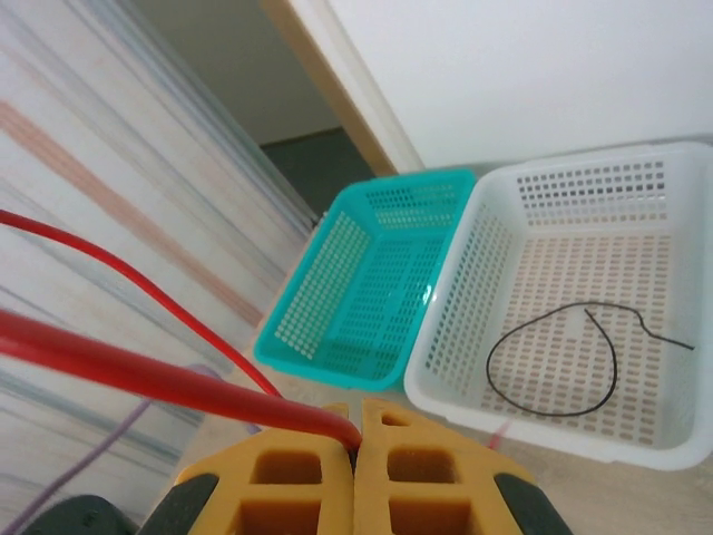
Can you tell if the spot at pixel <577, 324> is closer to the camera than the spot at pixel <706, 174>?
No.
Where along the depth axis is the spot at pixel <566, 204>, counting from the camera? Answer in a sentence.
I'd estimate 57.8 centimetres.
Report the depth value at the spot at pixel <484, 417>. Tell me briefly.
40.1 centimetres from the camera.
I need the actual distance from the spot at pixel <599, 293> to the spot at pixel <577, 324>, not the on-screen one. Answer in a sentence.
I'd say 4.8 centimetres.
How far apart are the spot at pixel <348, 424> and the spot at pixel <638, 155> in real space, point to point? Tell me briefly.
Just about 55.2 centimetres.
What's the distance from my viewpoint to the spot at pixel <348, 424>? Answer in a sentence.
The spot at pixel <348, 424> sits about 7.3 centimetres away.
